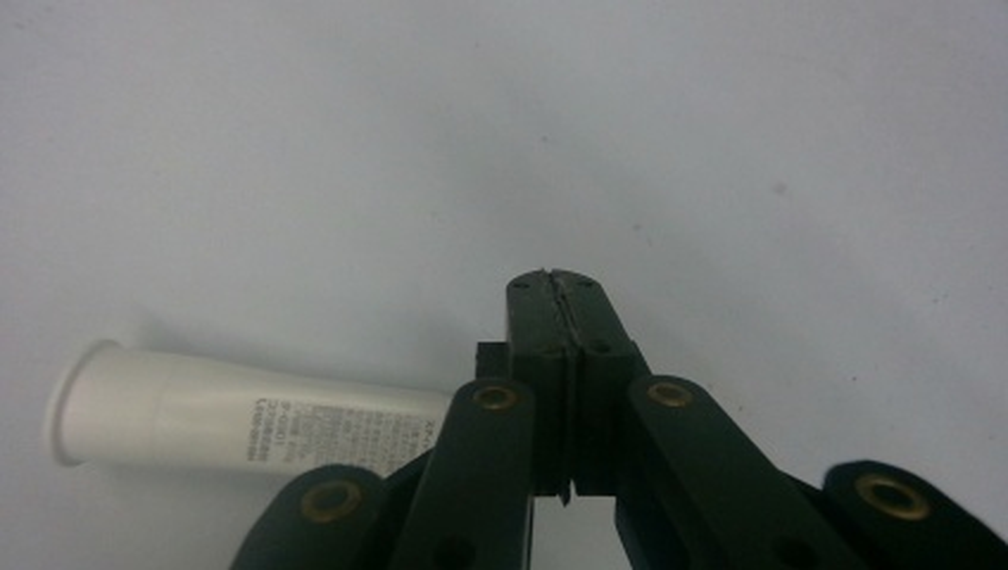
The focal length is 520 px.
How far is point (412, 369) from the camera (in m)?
0.13
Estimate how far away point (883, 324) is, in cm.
15.7
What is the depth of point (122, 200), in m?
0.12
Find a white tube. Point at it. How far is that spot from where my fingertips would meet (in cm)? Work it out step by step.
Where the fingertips would meet: pixel (543, 323), depth ≈ 11.2 cm
White tube: pixel (148, 409), depth ≈ 10.0 cm
Forward = object depth − fingertip depth = 10.0 − 11.2 = -1.2 cm
Right of the fingertips ≈ -7.8 cm
Down from the fingertips ≈ 1.6 cm
Distance = √(forward² + right² + down²) = √((-1.2)² + (-7.8)² + 1.6²) = 8.1 cm
